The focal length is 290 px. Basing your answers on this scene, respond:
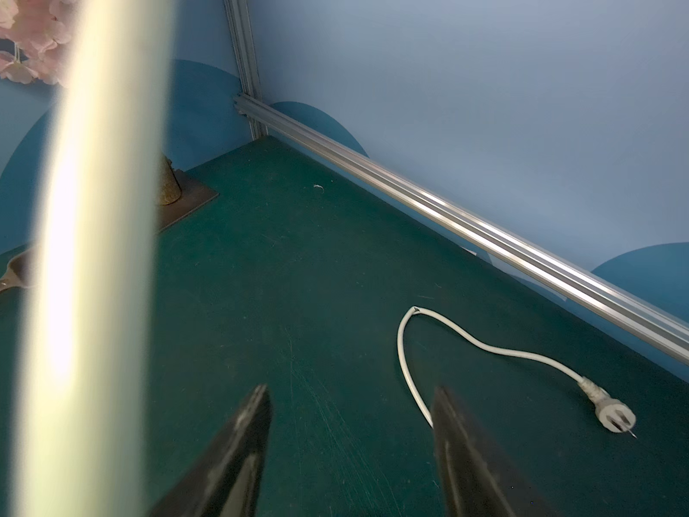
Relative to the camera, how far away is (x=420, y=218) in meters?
0.577

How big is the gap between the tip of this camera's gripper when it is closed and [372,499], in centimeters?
28.3

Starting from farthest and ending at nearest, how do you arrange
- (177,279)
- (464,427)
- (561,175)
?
(177,279) → (561,175) → (464,427)

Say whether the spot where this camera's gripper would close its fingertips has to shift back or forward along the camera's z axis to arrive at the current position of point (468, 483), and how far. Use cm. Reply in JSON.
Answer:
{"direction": "back", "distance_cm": 2.2}

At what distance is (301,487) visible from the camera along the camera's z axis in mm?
314

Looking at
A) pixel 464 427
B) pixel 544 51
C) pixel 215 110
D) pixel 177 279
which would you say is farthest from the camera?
pixel 215 110

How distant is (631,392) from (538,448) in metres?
0.159

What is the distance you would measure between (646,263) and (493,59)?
312mm

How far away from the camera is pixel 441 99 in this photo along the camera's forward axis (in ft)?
1.439

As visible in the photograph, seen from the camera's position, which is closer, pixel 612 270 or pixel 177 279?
pixel 612 270

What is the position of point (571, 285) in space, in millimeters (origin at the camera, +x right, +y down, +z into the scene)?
(313, 34, 400)

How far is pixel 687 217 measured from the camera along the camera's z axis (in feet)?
1.049

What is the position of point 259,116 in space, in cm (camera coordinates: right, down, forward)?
(-20.7, -32.7, 69.7)

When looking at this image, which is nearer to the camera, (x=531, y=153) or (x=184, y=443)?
(x=184, y=443)

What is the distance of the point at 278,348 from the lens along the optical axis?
0.410m

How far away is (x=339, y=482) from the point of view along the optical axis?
0.318 metres

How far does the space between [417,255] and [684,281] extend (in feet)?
1.083

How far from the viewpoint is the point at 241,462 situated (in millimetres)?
77

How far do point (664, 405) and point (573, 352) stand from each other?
0.337 ft

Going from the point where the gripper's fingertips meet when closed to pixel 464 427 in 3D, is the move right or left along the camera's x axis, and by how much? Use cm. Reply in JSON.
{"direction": "right", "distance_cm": 3.0}

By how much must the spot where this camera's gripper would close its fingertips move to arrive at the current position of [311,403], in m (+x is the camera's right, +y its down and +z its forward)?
(-0.041, 0.120, 0.269)

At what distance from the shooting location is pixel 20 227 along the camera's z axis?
21.57 inches

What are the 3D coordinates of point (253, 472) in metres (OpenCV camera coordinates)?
(-0.026, 0.057, 0.086)

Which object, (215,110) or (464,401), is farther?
(215,110)

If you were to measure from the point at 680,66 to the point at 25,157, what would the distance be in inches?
36.18

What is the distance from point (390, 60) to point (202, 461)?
53.4 cm

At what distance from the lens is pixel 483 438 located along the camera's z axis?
0.240 feet
